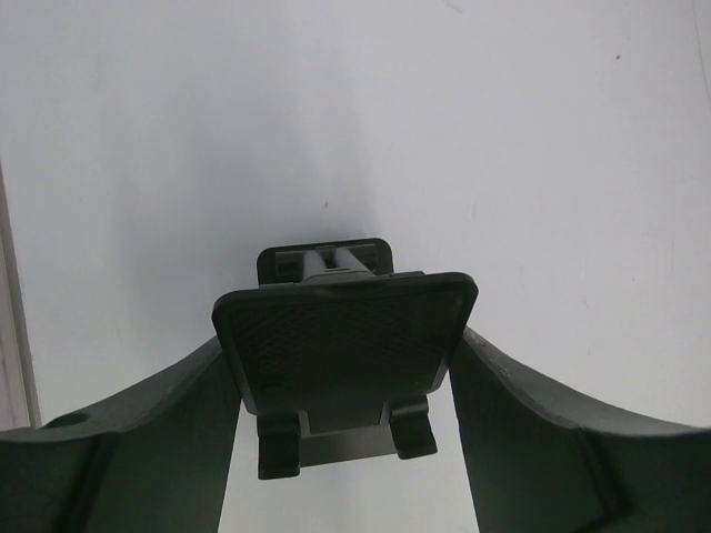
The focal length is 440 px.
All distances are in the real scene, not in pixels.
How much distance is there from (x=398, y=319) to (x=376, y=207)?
149 millimetres

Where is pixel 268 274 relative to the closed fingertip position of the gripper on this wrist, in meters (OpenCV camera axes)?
(-0.044, -0.015, 0.070)

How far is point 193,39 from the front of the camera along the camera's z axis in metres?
0.257

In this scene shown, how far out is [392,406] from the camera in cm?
14.7

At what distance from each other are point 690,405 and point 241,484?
0.880ft

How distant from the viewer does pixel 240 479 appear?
9.73 inches

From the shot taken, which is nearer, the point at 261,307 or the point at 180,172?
the point at 261,307

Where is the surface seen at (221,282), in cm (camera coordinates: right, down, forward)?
(-8.0, 0.7, 25.3)

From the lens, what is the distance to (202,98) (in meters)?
0.256

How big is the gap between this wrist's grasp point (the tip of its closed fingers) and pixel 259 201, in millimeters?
133

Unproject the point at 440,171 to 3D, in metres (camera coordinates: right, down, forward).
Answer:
(0.048, -0.058, 0.257)

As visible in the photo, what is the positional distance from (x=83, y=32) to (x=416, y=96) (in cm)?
20.1

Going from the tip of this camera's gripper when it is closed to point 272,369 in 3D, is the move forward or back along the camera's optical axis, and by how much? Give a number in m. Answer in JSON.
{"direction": "back", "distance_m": 0.026}

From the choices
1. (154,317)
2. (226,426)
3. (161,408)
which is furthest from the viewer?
(154,317)

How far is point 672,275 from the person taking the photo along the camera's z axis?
0.847 feet

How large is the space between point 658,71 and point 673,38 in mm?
23

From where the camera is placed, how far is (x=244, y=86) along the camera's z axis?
256mm

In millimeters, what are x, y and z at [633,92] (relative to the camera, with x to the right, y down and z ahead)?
(167, -108, 261)

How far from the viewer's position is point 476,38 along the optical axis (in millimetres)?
260

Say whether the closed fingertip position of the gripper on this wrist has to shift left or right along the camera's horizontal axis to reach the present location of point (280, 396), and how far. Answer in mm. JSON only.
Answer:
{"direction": "left", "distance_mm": 22}

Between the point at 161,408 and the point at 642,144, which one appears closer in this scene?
the point at 161,408

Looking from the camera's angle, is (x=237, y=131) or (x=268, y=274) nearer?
(x=268, y=274)

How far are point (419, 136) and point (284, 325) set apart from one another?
7.16 inches

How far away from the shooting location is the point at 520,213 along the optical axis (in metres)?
0.258

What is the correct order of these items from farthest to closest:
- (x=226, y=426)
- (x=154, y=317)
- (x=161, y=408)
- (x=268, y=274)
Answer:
(x=154, y=317) > (x=268, y=274) > (x=226, y=426) > (x=161, y=408)

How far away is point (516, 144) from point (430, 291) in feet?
0.605

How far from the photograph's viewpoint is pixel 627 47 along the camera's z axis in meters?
0.262
